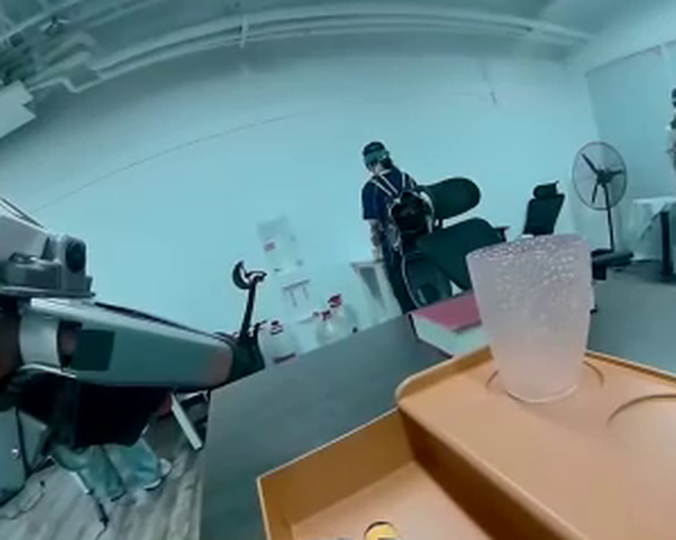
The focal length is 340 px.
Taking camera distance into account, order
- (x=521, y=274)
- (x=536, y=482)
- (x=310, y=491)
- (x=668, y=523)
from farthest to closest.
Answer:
(x=310, y=491), (x=521, y=274), (x=536, y=482), (x=668, y=523)

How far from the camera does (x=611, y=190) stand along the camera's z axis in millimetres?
3256

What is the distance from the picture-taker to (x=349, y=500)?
22.8 cm

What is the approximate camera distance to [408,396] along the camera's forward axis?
0.24 metres

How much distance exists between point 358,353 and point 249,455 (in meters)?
0.30

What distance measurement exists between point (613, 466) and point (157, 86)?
3798mm

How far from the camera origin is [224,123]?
9.982ft

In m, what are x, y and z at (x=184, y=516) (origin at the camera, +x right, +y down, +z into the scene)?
(-0.854, 1.219, 1.410)

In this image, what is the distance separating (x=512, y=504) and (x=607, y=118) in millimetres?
4743

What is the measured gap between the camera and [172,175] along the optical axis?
2949 millimetres

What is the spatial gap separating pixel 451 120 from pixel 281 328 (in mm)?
2595

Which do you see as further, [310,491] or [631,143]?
[631,143]

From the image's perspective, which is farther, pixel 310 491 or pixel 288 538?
pixel 310 491

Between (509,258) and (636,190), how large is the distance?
430.8cm

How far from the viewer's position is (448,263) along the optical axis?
1.22m

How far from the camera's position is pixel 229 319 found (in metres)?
2.94

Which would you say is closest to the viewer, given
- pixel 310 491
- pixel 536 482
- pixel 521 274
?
pixel 536 482

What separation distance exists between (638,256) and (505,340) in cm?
391.9

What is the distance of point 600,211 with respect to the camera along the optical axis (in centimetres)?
356.4

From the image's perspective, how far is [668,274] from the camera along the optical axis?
248.1 cm

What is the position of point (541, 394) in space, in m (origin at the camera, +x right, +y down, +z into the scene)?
(0.130, 0.073, 0.185)

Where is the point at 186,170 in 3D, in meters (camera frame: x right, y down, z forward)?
(-1.290, -0.896, 2.971)

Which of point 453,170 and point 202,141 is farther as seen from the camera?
point 453,170
